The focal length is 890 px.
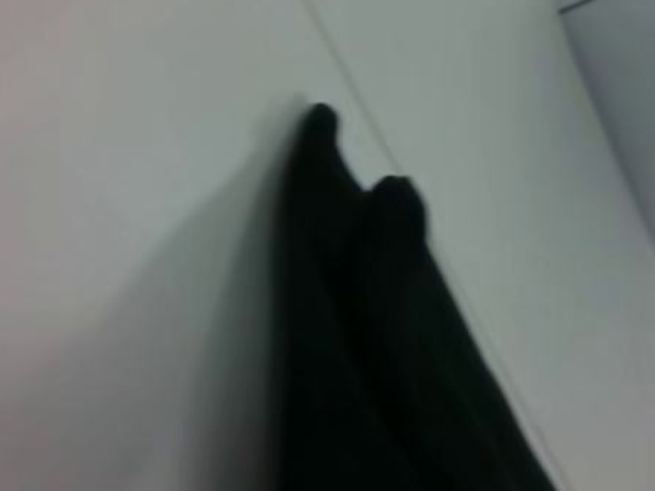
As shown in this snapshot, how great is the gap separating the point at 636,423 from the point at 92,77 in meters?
0.53

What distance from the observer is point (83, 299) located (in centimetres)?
19.5

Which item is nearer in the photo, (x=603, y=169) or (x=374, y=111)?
(x=374, y=111)

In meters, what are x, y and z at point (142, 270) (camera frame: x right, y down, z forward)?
(-0.045, 0.006, 0.215)

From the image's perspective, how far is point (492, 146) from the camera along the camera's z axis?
20.97 inches

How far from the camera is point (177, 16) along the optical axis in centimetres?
26.2

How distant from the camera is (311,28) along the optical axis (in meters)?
0.35

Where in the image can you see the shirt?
(385, 347)

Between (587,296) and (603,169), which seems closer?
(587,296)

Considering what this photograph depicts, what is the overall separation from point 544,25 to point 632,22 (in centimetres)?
13.4

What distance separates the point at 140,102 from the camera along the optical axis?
23.3cm

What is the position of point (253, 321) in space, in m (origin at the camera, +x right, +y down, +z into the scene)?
(-0.021, 0.021, 0.251)

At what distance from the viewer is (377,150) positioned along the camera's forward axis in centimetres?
37.1

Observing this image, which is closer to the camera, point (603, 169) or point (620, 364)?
point (620, 364)

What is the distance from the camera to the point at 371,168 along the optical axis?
35.9cm

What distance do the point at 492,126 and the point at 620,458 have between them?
0.741 ft

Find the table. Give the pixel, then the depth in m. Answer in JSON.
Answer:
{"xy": [50, 232], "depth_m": 0.191}

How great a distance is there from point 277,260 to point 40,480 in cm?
11.6

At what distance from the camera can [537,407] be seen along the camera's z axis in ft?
1.48
